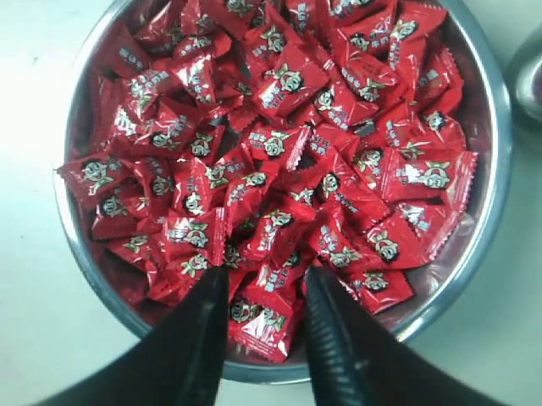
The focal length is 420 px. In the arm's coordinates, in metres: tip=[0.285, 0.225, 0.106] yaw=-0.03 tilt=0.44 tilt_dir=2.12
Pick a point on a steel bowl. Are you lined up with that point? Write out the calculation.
Steel bowl: pixel (441, 281)
Spot straight below the gripper: (314, 248)
Gap right in the image ≈ 0.061 m
Gap up in the image ≈ -0.009 m
Image right, in the arm's axes = (cos(yaw), sin(yaw)) = (cos(-0.03), sin(-0.03)) = (1.000, -0.030)
Image up, in the arm's axes = (-sin(yaw), cos(yaw)) = (0.030, 1.000)
Move = gap right × image right + gap up × image up = 0.061 × (1.000, -0.030) + (-0.009) × (0.030, 1.000) = (0.061, -0.011) m
Target = tip + move = (0.285, 0.225) + (0.061, -0.011) = (0.346, 0.214) m
Length of the move = √(0.061² + (-0.011)²) = 0.062 m
Lined up (within 0.02 m)? 0.062 ≥ 0.02, so no
